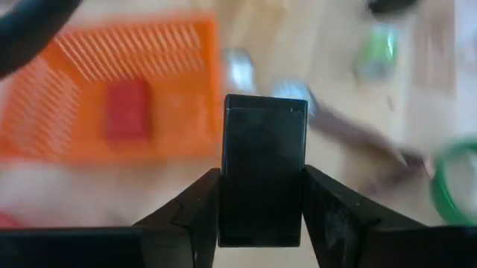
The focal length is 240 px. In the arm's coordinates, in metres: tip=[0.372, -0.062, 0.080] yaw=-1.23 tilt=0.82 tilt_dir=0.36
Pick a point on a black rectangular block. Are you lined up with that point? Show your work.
Black rectangular block: at (262, 171)
Spot straight below the gripper: (262, 178)
Offset right in the image ≈ -0.001 m
Offset up in the image ≈ -0.002 m
Image right, in the arm's axes = (cos(yaw), sin(yaw)) = (cos(-1.23), sin(-1.23)) = (0.334, -0.942)
Image up, in the arm's axes = (-sin(yaw), cos(yaw)) = (0.942, 0.334)
Move = offset right · image right + offset up · image up = -0.001 · (0.334, -0.942) + (-0.002) · (0.942, 0.334) = (-0.002, 0.000) m
Goal = tip + move = (0.372, -0.062) + (-0.002, 0.000) = (0.370, -0.062) m
Distance to move = √((-0.002)² + 0.000²) = 0.002 m
Lined up (within 0.02 m)? 0.002 < 0.02, so yes
